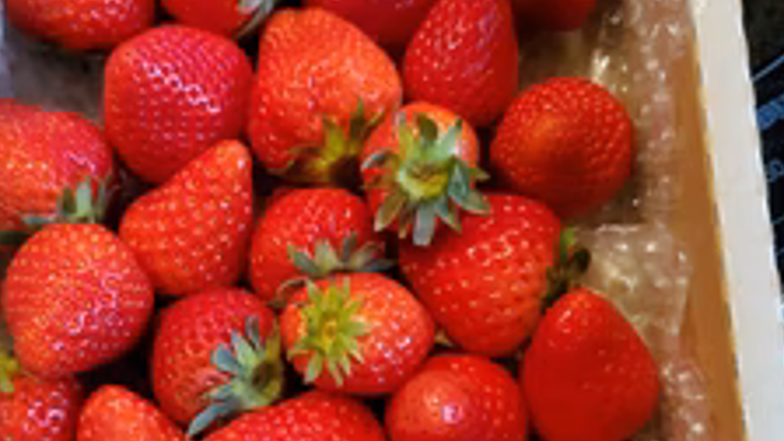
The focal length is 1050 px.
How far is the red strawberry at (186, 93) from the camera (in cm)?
27.0
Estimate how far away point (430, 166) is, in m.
0.286
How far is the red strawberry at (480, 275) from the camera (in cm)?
25.7
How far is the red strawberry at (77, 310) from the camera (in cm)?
25.3
